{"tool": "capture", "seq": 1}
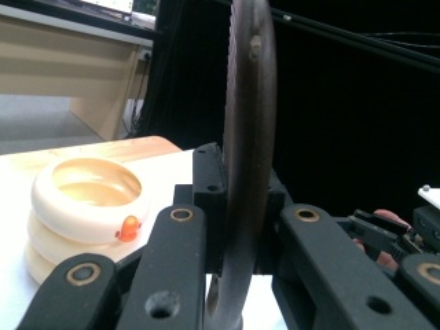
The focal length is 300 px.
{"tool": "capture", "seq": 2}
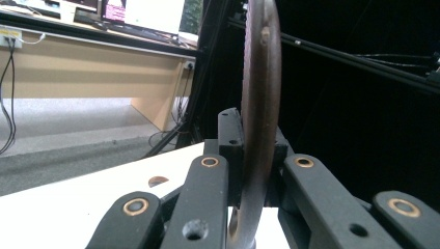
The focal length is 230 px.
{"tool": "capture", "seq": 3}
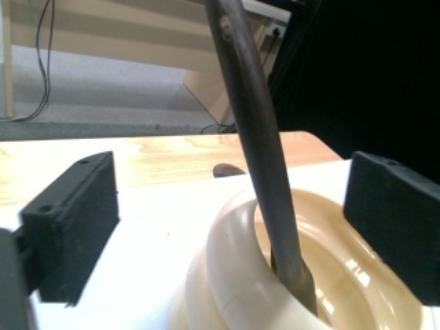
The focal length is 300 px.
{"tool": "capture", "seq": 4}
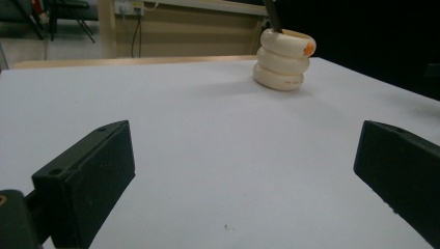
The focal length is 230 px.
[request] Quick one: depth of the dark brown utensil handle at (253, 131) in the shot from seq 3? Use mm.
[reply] roughly 67mm
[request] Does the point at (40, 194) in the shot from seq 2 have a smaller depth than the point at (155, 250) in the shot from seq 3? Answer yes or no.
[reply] no
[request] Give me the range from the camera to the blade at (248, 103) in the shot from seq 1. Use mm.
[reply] roughly 68mm
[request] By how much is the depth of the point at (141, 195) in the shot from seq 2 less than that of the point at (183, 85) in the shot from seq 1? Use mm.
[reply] 1421mm
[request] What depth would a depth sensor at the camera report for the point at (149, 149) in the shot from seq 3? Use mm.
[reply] roughly 340mm
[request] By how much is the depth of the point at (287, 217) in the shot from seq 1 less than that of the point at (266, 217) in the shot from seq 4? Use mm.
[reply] 107mm
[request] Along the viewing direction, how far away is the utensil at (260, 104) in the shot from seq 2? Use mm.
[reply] roughly 70mm
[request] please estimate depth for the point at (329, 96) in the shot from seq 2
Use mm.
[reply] roughly 1084mm
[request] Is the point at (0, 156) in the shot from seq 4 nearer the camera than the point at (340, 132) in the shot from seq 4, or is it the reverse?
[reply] the point at (0, 156) in the shot from seq 4
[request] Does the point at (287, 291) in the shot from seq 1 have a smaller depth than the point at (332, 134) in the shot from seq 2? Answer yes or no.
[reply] yes
